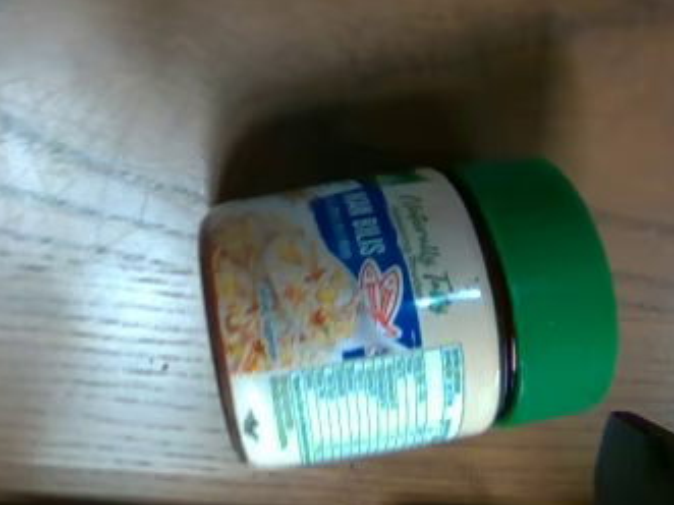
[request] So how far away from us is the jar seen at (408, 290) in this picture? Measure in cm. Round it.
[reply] 14
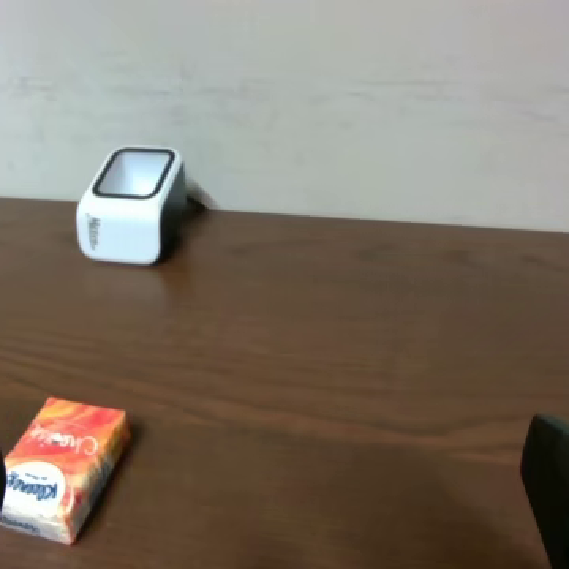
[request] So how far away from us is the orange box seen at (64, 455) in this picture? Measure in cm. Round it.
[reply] 27
